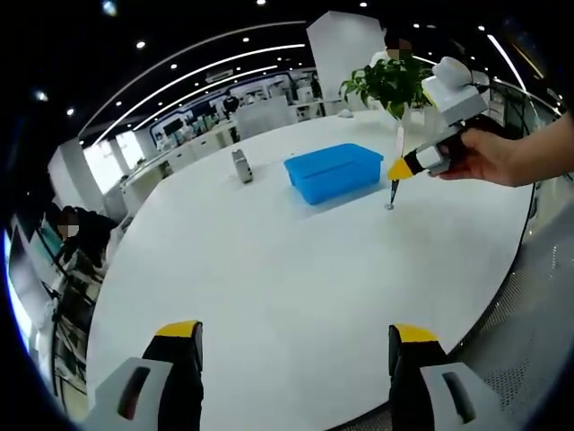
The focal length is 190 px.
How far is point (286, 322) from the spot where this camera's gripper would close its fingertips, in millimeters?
82

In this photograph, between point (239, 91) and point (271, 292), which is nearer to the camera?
point (271, 292)

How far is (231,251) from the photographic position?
0.289 metres

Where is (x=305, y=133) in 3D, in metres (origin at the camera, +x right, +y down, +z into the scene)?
(0.034, -0.431, 0.749)

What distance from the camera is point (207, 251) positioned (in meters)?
0.303

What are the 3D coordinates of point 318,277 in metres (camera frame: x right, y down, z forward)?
(0.026, 0.054, 0.221)

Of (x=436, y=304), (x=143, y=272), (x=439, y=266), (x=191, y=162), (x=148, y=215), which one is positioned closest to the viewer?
(x=436, y=304)

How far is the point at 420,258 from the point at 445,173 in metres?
0.126

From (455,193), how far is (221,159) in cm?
84.5

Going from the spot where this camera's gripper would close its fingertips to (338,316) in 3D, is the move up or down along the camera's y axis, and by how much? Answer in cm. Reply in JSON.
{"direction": "down", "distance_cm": 2.8}

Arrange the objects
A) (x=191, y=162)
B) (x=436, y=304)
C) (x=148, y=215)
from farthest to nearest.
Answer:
(x=191, y=162) → (x=148, y=215) → (x=436, y=304)

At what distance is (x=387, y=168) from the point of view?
0.378 m

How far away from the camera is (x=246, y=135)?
1.386 meters

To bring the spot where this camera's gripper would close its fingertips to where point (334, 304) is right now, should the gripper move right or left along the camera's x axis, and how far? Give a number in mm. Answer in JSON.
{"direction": "right", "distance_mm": 36}

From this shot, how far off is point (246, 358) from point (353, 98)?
3080 millimetres

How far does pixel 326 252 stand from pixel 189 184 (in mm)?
621

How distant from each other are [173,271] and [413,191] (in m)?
0.462

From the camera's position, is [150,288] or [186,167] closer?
[150,288]

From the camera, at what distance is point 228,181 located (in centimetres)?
51.8

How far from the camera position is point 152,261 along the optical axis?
12.70 inches

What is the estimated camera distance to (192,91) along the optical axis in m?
3.507

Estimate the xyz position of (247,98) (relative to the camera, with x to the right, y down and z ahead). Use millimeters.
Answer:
(-1354, -3656, 4114)

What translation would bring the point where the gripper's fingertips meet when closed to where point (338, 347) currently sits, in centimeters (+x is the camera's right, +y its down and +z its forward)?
(3.6, 5.2, 3.9)

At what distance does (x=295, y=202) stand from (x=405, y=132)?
0.581 meters

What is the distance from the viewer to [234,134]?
2.796 meters

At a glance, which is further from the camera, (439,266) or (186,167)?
(186,167)

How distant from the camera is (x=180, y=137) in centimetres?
378.7
